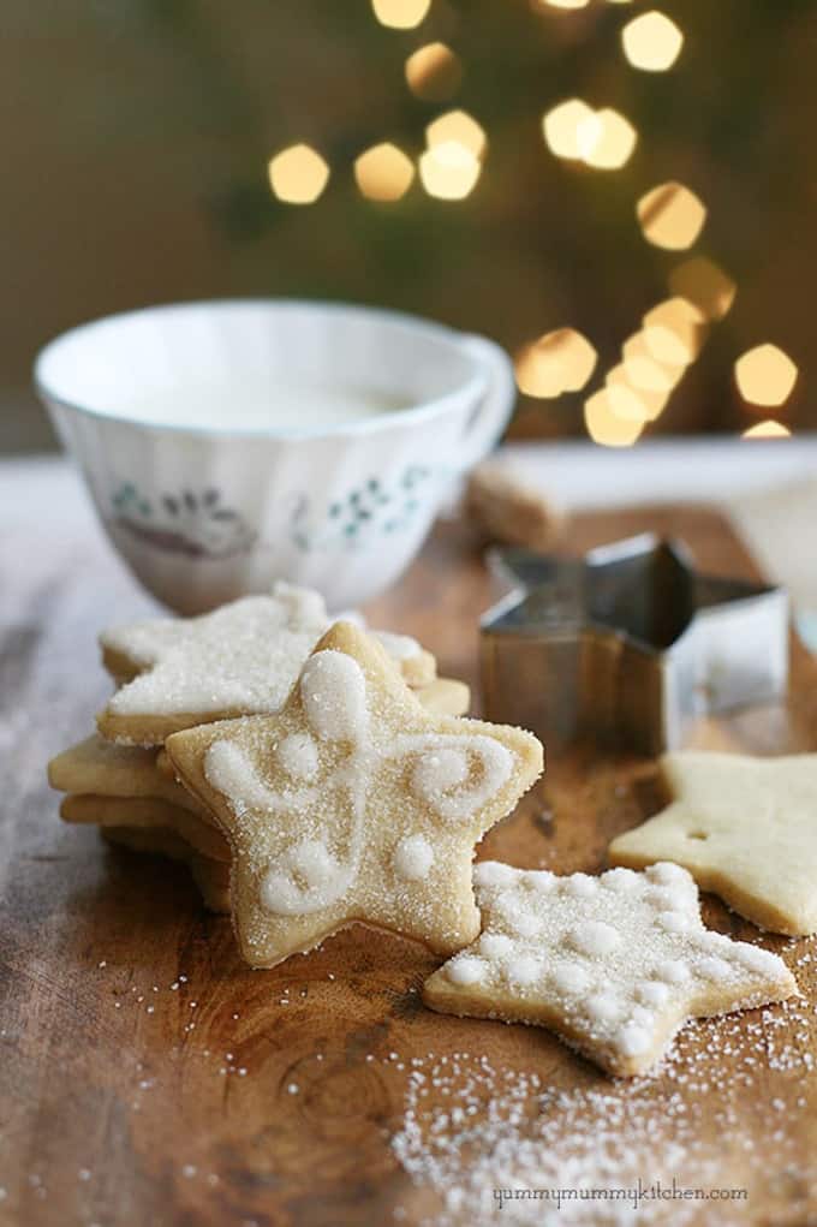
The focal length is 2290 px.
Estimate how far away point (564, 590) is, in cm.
50.7
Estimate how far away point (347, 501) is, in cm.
49.5
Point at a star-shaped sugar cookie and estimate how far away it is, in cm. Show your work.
Position in the image: (353, 803)
Opposite edges: (221, 825), (537, 773)
Apparent size = √((537 - 221)² + (825 - 773)²) = 320 px
Actual size ≈ 5.6 cm
Distance = focal length · actual size / apparent size = 2290 · 5.6 / 320 = 40.1 cm
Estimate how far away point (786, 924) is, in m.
0.411
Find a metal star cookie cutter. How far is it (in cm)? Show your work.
Position in the image: (627, 643)
Opposite edges: (482, 645), (786, 641)
Apparent size = √((786 - 482)² + (645 - 641)²) = 304 px
Actual size ≈ 6.4 cm
Distance = focal length · actual size / apparent size = 2290 · 6.4 / 304 = 48.2 cm
